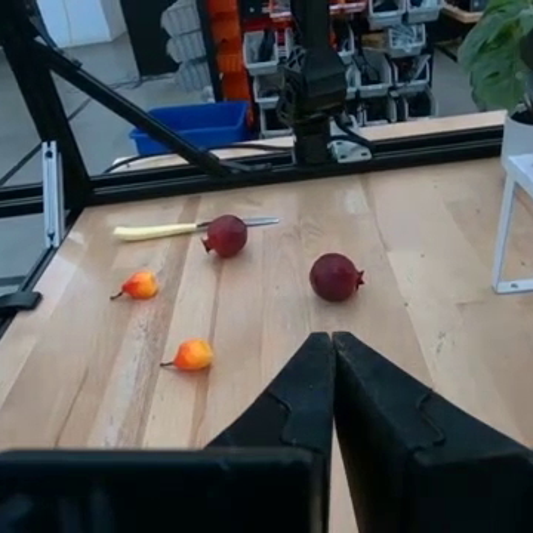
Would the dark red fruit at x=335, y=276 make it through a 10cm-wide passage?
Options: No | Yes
Yes

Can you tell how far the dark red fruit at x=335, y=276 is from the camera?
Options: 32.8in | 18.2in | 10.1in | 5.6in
18.2in

